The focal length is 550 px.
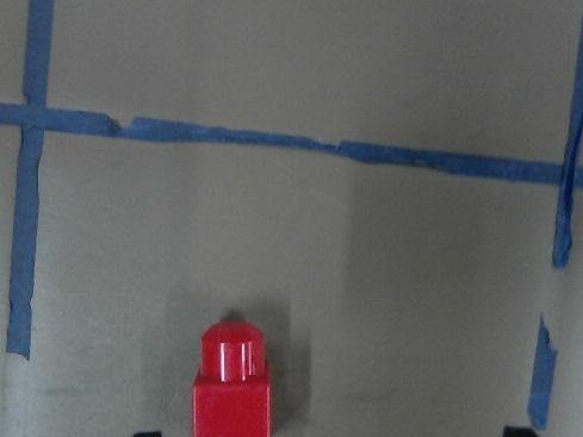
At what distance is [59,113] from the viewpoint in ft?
0.766

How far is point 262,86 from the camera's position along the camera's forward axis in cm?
23.7

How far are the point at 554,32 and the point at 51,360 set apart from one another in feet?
0.858

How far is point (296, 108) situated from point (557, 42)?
11.7 cm

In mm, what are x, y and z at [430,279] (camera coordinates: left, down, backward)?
(-62, 27, -247)

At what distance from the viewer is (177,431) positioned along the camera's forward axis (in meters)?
0.245

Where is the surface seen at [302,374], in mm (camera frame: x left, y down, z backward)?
(-5, 70, -246)

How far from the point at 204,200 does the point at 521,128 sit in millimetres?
142

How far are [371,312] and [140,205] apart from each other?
112 millimetres

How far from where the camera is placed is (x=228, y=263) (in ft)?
0.793

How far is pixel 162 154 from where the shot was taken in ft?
0.778

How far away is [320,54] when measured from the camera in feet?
0.781

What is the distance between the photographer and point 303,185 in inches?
9.50

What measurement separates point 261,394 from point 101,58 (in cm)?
15.3

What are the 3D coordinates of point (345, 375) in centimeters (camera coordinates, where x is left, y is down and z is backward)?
(-2.4, 7.1, -24.7)

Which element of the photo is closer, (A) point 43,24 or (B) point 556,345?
(A) point 43,24

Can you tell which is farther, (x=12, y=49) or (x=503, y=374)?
(x=503, y=374)

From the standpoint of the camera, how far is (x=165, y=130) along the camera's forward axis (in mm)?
236

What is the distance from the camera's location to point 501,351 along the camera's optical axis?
0.822 feet

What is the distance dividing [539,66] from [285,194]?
12.3 centimetres
